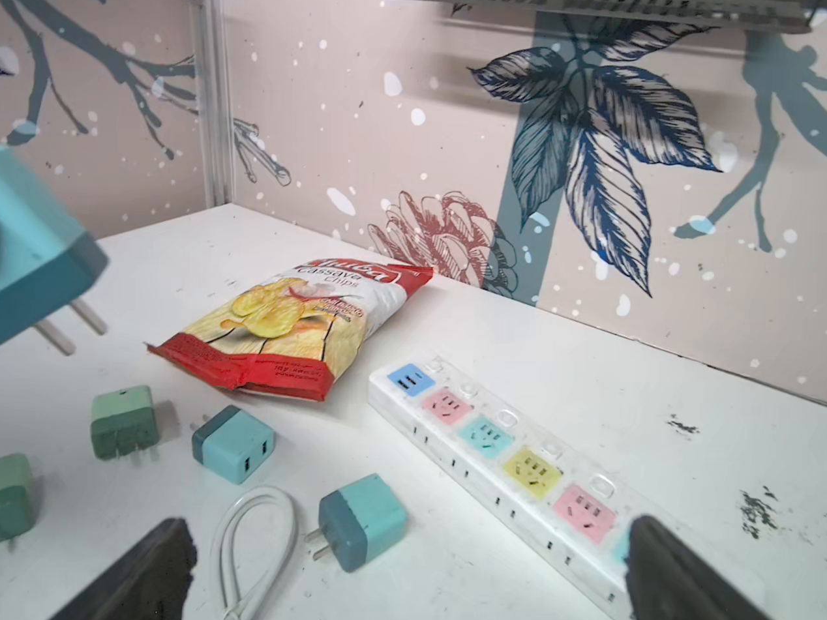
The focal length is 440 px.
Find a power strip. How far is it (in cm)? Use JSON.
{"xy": [569, 509], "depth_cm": 30.2}
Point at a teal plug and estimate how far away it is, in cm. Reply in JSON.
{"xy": [360, 512], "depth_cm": 28.4}
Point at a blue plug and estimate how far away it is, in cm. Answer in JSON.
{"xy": [0, 297], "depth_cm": 12.6}
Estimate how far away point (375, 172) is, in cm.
73.0
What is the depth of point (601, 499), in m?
0.313
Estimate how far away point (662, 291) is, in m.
0.585
